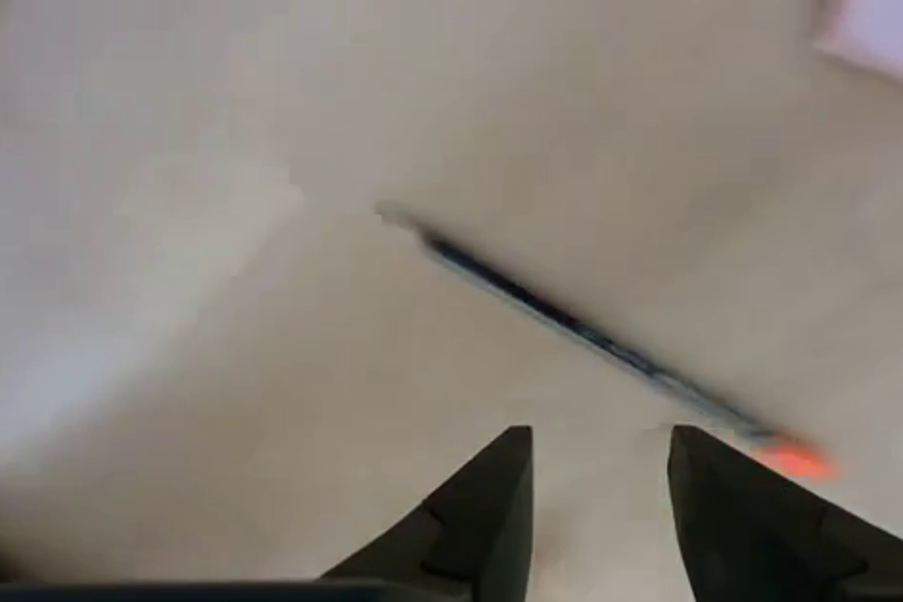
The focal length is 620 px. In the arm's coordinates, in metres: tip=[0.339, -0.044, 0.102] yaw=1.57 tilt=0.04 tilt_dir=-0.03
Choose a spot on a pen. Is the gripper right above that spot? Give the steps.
Pen: pixel (593, 346)
Going straight down, the gripper lands at: (571, 282)
Gap right in the picture ~ 0.008 m
Gap up in the picture ~ -0.023 m
Picture right, in the arm's axes = (cos(yaw), sin(yaw)) = (cos(1.57), sin(1.57)) = (0.001, 1.000)
Picture up, in the arm's axes = (-sin(yaw), cos(yaw)) = (-1.000, 0.001)
Move = gap right * picture right + gap up * picture up = 0.008 * (0.001, 1.000) + (-0.023) * (-1.000, 0.001) = (0.023, 0.008) m
Goal = tip + move = (0.339, -0.044) + (0.023, 0.008) = (0.362, -0.036) m
Distance to move = sqrt(0.023**2 + 0.008**2) = 0.024 m
Lined up (within 0.02 m)? 0.024 >= 0.02, so no
